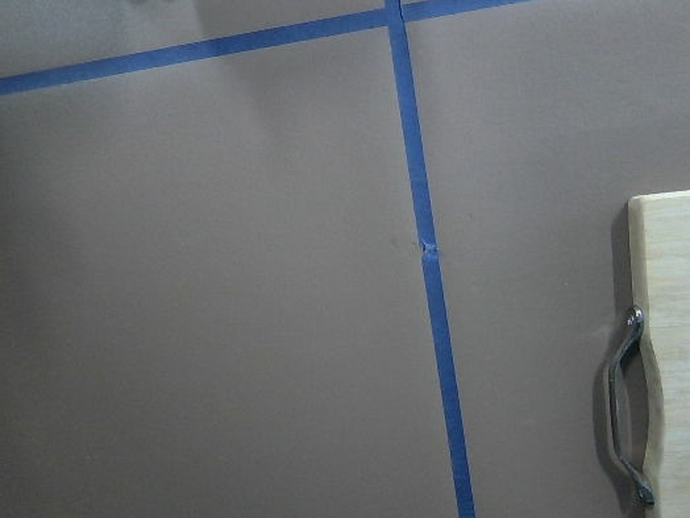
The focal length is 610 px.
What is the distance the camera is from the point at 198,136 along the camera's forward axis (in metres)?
0.35

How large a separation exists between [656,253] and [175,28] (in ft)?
0.97

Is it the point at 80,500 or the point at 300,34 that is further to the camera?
the point at 80,500

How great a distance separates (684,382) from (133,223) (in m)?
0.33

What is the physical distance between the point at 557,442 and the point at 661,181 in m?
0.16

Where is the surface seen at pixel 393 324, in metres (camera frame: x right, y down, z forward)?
(0.028, 0.039, 0.361)

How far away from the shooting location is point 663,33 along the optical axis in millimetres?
345

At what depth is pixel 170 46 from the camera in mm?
351

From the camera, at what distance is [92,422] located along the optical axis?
369 mm

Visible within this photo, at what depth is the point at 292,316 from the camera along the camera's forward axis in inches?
14.24

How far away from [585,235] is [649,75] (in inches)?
3.73

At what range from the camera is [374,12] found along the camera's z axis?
1.141 ft

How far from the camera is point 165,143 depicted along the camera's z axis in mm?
355

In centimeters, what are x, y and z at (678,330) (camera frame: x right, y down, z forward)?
(18.4, 3.9, 34.2)

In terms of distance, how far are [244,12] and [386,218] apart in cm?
14.2

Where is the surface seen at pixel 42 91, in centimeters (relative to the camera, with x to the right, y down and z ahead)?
(-17.7, -9.8, 35.4)

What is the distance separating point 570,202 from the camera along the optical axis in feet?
1.16

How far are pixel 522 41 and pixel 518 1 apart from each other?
2.2 centimetres

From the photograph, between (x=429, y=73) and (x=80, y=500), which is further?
(x=80, y=500)

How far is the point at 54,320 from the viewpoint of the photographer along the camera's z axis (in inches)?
14.34
